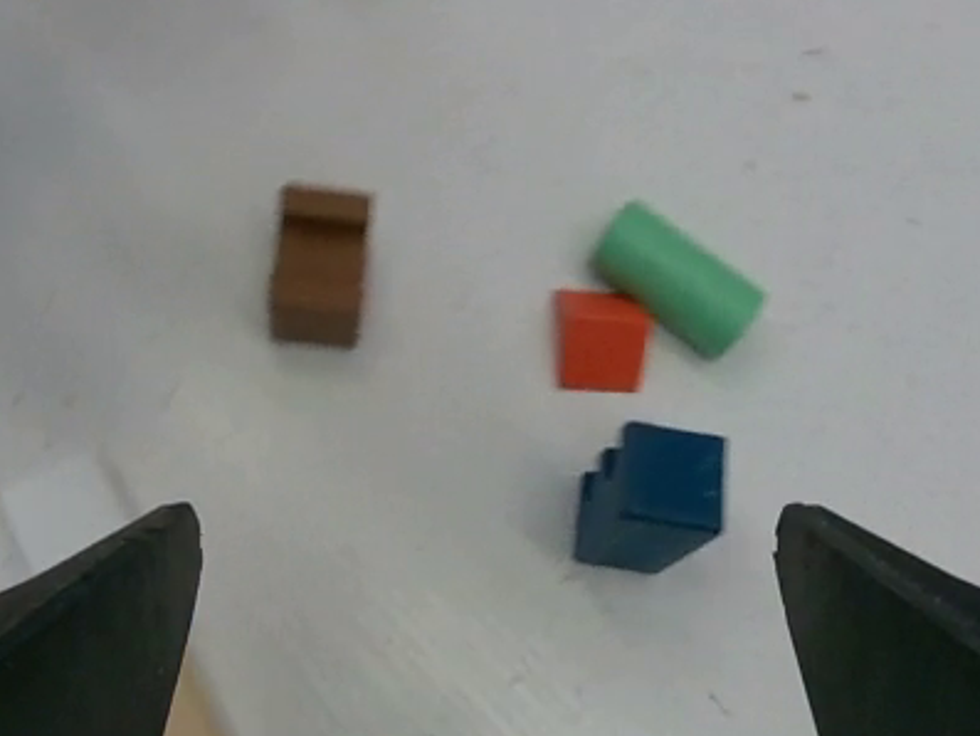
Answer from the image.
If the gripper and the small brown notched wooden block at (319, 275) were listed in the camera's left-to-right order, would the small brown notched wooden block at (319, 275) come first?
yes

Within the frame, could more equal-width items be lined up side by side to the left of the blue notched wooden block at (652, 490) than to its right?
yes

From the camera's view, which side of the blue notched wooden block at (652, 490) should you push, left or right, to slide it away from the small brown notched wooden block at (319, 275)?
left

